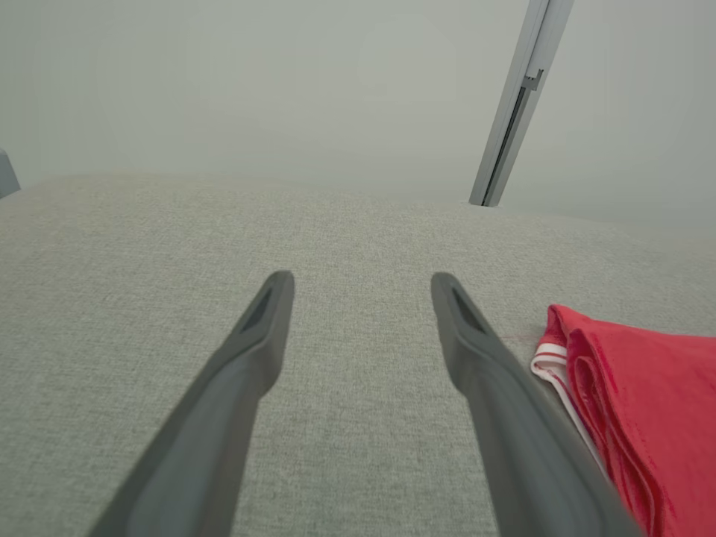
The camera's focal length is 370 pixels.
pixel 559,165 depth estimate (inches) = 28
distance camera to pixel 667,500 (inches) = 6
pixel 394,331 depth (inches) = 9
